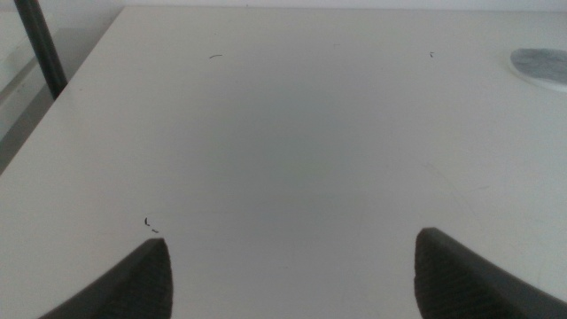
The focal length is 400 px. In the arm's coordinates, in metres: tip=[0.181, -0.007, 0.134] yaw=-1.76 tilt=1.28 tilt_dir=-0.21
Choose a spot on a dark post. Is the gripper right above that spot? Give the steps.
Dark post: at (40, 49)
Spot straight below the gripper: below the picture
Error right in the picture: about -0.225 m
Error up in the picture: about 0.291 m
Picture right, in the arm's axes = (cos(yaw), sin(yaw)) = (cos(-1.76), sin(-1.76)) = (-0.188, -0.982)
Picture up, in the arm's axes = (-sin(yaw), cos(yaw)) = (0.982, -0.188)
Move = error right * picture right + error up * picture up = -0.225 * (-0.188, -0.982) + 0.291 * (0.982, -0.188) = (0.328, 0.166) m
New position = tip + move = (0.181, -0.007) + (0.328, 0.166) = (0.509, 0.159) m
Length of the move = sqrt(0.328^2 + 0.166^2) = 0.368 m
Lined up (within 0.02 m)? 0.368 >= 0.02, so no
